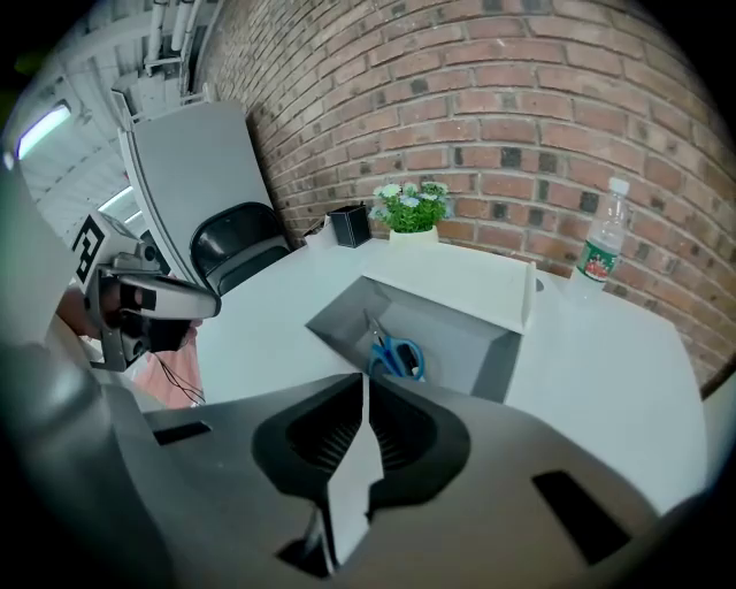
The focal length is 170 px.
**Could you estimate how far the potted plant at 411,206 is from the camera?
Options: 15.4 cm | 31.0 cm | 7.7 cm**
31.0 cm

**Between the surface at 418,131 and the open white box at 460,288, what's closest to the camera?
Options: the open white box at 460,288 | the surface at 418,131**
the open white box at 460,288

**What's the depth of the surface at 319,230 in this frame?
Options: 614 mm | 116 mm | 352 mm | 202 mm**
614 mm

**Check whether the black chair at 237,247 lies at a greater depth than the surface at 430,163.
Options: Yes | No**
Yes

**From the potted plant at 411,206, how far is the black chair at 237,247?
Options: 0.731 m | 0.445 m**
0.731 m

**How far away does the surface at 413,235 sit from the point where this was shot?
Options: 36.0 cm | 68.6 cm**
36.0 cm

